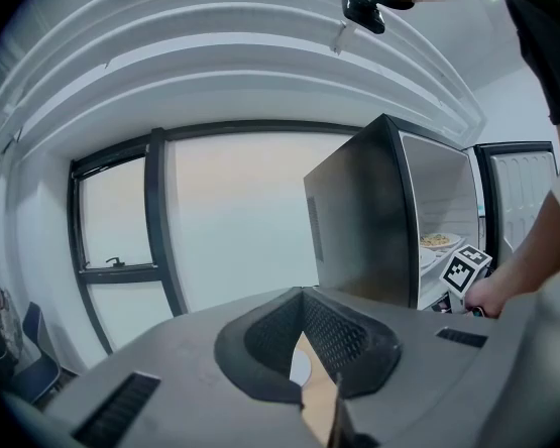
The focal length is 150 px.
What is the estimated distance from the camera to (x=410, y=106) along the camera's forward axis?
2.817 feet

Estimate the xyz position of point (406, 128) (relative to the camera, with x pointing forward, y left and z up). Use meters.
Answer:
(0.151, -0.179, 0.137)

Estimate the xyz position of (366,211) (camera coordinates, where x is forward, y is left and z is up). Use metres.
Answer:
(0.221, -0.139, 0.019)

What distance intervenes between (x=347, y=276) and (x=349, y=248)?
2.81 inches

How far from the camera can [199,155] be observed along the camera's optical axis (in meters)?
0.888

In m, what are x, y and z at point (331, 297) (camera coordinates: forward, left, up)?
(0.092, -0.033, -0.049)

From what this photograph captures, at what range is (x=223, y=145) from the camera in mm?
910

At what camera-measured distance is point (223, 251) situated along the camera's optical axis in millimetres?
905

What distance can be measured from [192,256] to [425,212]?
1173mm

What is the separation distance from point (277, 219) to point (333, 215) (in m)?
0.638

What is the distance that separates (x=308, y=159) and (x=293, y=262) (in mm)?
709

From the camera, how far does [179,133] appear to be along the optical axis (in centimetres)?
82.2

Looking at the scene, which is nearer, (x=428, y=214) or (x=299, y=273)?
(x=428, y=214)

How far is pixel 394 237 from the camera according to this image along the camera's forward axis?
174 mm

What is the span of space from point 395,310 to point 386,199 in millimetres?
162

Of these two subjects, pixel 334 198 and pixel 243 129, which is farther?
pixel 243 129

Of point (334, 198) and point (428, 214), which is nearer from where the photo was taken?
point (334, 198)

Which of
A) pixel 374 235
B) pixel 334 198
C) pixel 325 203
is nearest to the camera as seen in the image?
pixel 374 235

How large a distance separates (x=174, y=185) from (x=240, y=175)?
436 mm

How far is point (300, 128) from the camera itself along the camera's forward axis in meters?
0.973

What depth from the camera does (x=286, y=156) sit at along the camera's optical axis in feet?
3.193

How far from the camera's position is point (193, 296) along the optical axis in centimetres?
87.7

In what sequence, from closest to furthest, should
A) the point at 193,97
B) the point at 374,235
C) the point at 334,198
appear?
the point at 374,235
the point at 334,198
the point at 193,97
